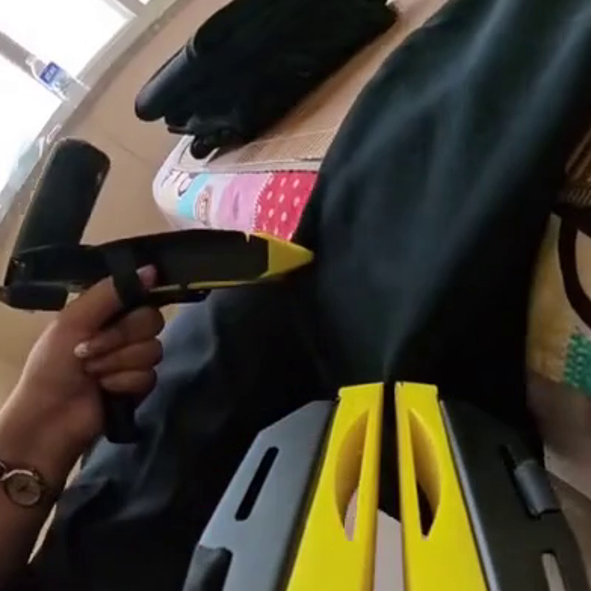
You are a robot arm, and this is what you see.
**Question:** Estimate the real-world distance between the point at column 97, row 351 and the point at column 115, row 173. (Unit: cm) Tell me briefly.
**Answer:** About 120.5 cm apart.

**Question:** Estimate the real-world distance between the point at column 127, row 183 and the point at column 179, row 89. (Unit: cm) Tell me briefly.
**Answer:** About 87.3 cm apart.

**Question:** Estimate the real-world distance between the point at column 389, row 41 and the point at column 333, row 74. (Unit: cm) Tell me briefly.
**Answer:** About 8.1 cm apart.

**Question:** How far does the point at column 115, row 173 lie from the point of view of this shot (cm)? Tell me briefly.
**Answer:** Roughly 128.3 cm from the viewpoint.

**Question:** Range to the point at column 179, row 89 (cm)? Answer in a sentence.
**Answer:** That's 51.7 cm.

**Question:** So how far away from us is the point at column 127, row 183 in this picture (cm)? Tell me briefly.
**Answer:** Roughly 130.0 cm from the viewpoint.

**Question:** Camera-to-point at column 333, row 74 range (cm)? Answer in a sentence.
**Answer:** The camera is 51.1 cm from the point at column 333, row 74.

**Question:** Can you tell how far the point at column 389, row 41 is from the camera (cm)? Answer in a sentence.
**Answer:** The depth is 46.1 cm.

